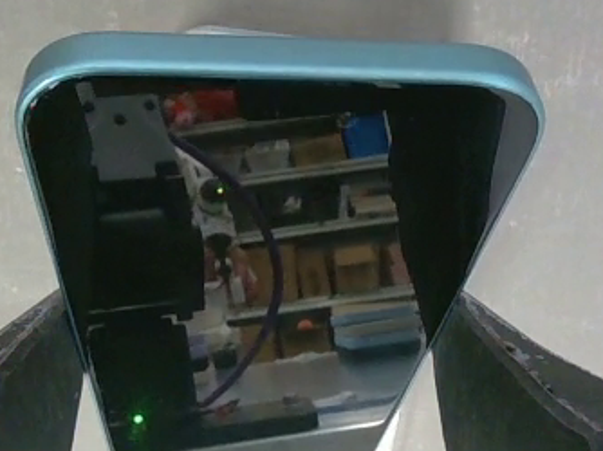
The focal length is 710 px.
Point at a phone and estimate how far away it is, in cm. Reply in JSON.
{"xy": [269, 208], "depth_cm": 11.0}
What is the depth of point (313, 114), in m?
0.10
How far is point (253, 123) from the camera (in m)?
0.10
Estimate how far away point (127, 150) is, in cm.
9.8
